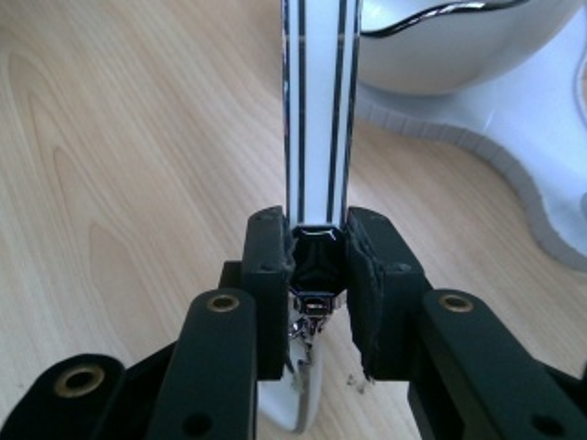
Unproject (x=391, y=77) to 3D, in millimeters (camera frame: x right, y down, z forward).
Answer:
(43, -63, 177)

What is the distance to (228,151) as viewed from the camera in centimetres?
22.7

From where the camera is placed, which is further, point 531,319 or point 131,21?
point 131,21

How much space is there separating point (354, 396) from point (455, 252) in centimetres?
8.5

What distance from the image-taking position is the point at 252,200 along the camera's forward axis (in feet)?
0.71

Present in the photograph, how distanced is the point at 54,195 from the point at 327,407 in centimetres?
18.7

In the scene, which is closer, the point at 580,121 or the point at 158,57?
the point at 580,121

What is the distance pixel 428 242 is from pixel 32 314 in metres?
0.20

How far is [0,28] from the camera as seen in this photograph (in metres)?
0.27

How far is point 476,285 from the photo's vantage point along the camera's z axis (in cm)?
19.4

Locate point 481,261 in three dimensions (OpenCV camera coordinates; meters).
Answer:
(0.092, 0.020, 0.198)

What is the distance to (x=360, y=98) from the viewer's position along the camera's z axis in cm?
22.0

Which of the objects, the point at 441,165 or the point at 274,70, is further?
the point at 274,70

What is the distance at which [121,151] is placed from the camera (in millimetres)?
231

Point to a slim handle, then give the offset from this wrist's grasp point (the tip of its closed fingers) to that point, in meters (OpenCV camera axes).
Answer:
(318, 138), offset (-0.001, -0.024, -0.028)

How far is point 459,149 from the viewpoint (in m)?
0.22

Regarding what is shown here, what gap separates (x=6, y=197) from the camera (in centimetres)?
22.5
